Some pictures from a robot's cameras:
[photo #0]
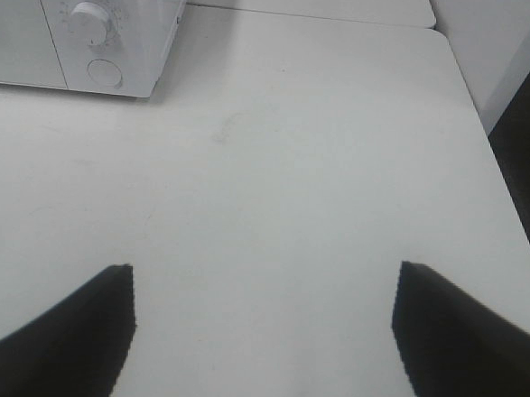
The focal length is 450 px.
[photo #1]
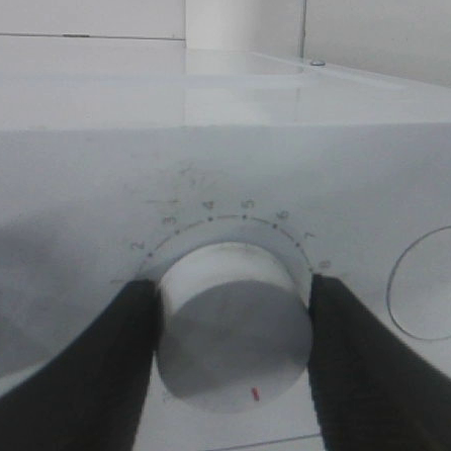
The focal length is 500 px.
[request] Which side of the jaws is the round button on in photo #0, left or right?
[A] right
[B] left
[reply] [B]
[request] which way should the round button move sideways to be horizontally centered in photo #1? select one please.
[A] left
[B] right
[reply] [A]
